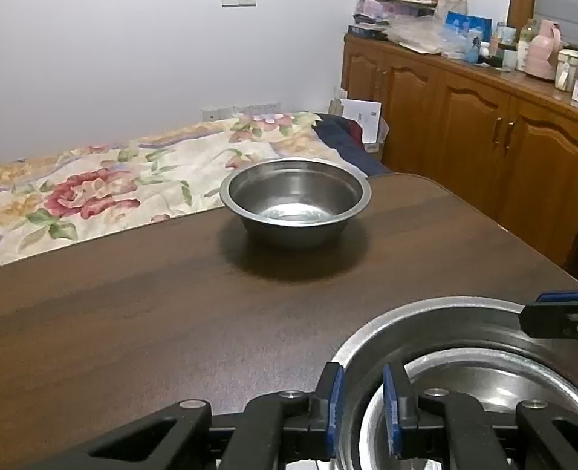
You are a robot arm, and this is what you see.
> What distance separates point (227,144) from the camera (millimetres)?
around 1371 mm
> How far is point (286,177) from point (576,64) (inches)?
around 56.3 in
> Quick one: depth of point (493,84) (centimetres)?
around 143.2 cm
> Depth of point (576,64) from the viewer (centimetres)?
around 129.3 cm
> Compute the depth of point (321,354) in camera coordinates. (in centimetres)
around 29.0 cm
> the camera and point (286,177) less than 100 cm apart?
yes
